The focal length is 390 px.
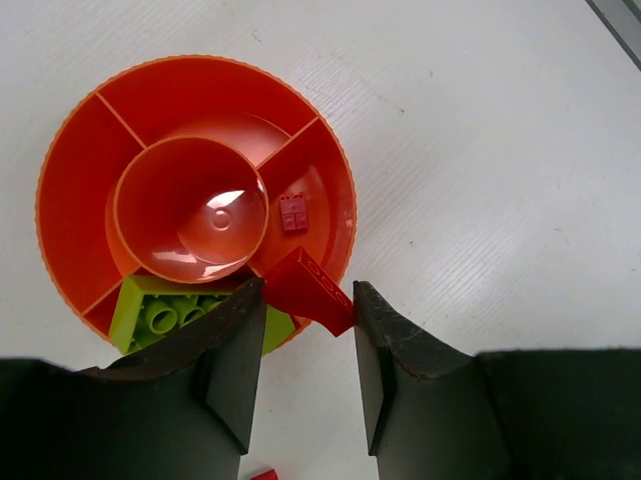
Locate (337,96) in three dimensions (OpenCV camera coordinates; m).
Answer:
(0.010, -0.109, 0.286)

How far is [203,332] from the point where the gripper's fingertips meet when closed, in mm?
61

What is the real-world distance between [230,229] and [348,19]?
0.583 feet

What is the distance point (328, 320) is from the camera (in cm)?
14.6

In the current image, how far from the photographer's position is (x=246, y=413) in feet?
0.364

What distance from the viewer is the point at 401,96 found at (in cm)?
29.3

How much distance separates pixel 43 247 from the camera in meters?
0.175

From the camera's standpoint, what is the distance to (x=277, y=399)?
0.285 meters

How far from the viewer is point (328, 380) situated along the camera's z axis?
0.290m

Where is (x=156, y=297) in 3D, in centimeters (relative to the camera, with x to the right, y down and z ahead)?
(-7.3, 2.3, 17.2)

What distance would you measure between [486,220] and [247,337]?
0.810 feet

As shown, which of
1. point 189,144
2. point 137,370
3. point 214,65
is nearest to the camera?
point 137,370

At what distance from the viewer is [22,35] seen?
0.846ft

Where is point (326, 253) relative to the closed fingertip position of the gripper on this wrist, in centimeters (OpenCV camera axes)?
(0.8, -1.1, 9.9)

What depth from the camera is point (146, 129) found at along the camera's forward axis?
22.0cm

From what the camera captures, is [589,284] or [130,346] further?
[589,284]

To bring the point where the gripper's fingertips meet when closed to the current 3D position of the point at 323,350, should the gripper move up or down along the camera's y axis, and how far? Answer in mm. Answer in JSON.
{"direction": "down", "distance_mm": 61}

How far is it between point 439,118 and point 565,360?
29.3 cm

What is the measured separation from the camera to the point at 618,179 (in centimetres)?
31.9

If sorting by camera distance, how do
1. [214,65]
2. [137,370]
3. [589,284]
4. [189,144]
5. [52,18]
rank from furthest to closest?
[589,284] > [52,18] > [214,65] > [189,144] > [137,370]

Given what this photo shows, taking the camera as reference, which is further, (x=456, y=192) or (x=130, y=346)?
(x=456, y=192)

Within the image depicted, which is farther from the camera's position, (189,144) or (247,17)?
(247,17)

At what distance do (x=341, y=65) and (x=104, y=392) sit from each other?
0.287 m

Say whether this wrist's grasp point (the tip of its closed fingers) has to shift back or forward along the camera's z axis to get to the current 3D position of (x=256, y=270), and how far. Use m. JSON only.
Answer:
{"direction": "forward", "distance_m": 0.051}

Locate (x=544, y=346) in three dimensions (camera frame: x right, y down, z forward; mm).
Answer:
(178, 81, 313)

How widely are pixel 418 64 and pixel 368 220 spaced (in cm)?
12.4

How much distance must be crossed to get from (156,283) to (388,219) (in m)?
0.174
